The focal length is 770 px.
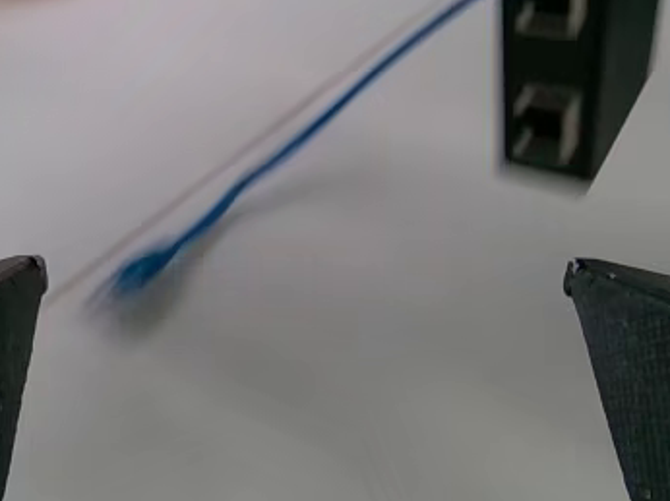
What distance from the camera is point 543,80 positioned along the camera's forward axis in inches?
5.46

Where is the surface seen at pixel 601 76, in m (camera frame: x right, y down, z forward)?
(0.045, -0.030, 0.135)

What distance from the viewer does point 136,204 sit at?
0.909 feet

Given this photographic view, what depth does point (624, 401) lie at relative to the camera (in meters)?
0.092

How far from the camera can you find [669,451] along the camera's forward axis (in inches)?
3.27

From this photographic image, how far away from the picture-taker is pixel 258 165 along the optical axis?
0.308 meters

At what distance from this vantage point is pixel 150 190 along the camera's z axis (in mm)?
284

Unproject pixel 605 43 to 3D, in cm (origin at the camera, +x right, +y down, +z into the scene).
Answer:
(4.4, -3.4, 13.1)

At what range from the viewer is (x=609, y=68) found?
5.38 inches

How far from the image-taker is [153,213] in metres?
0.276

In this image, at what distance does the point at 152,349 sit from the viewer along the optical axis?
0.230 metres

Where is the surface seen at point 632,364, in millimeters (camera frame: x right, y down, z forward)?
(33, 13, 90)

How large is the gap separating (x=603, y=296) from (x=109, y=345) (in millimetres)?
166
